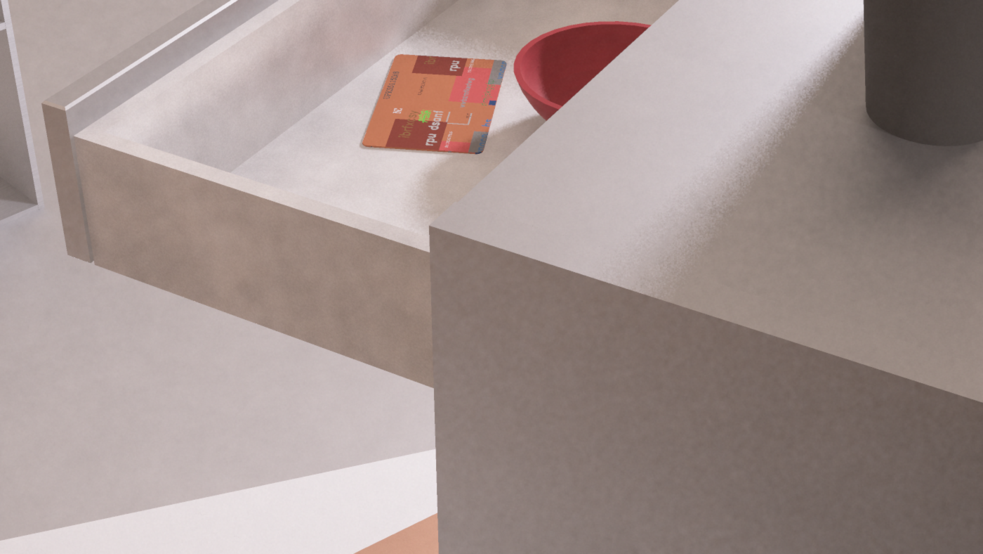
depth reading for the point at (x=38, y=476): 222.8 centimetres
the card seen at (x=436, y=104) depth: 80.3 centimetres
the point at (x=533, y=126) behind the point at (x=661, y=207) (depth): 21.7 centimetres
the point at (x=775, y=186) observed depth: 58.0 centimetres
measured depth of the point at (x=233, y=479): 222.1 centimetres
the point at (x=166, y=105) camera depth: 70.3 centimetres
the point at (x=556, y=280) z-depth: 54.5 centimetres
